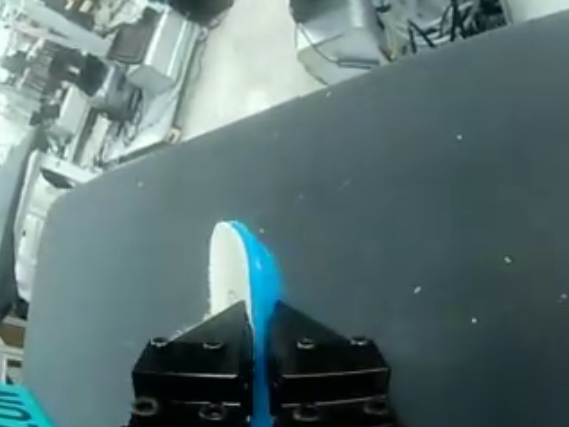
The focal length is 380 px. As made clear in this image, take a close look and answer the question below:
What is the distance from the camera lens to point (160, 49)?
1726mm

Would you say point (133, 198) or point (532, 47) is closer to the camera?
point (532, 47)

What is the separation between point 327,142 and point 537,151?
12.8cm

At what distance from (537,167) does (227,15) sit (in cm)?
207.8

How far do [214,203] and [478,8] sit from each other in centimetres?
87.7

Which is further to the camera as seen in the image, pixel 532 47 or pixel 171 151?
pixel 171 151

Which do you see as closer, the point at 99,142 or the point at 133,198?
the point at 133,198

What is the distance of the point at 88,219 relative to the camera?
1.494 feet

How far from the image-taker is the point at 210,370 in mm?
76

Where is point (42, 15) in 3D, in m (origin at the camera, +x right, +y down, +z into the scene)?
(-1.238, -0.991, 1.453)

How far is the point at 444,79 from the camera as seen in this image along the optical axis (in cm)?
19.1

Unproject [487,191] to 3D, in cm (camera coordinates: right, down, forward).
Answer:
(9.7, -0.8, 16.3)

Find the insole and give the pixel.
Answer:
[246,284]

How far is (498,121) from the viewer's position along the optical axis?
0.166m

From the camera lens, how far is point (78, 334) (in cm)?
38.9

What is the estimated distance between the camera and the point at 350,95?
0.233m

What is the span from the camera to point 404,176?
194 mm
